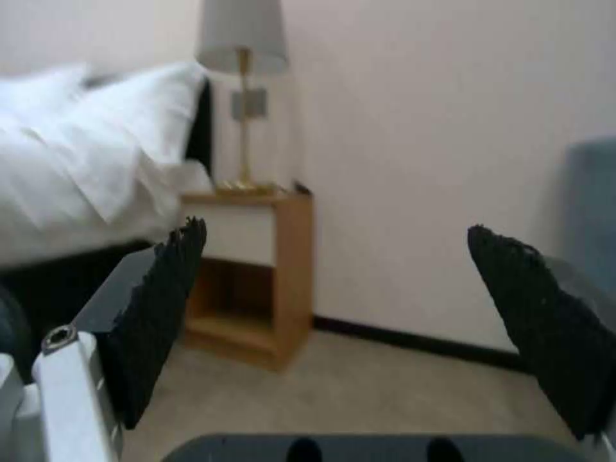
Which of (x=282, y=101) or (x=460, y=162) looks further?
(x=282, y=101)

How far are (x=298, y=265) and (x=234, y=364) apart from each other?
0.342m

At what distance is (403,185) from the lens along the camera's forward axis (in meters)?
1.152

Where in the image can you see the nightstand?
(257, 269)

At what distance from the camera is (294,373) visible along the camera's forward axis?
103.6 cm

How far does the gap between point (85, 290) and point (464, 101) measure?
4.196ft

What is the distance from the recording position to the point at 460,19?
3.410 feet

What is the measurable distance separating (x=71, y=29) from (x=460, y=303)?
2216 mm

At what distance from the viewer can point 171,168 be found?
1173 mm

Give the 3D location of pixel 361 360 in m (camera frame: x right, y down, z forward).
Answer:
(0.190, 0.343, 1.113)

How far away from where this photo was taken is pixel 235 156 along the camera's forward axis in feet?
4.626

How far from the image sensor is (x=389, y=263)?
1191 millimetres

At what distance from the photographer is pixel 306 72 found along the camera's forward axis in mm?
1264

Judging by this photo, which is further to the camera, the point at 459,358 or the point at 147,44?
the point at 147,44

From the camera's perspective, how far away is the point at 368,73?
117.1 centimetres

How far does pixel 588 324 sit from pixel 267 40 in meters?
1.093

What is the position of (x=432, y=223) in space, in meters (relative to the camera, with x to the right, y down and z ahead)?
(0.446, -0.023, 1.124)

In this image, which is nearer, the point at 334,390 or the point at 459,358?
the point at 334,390
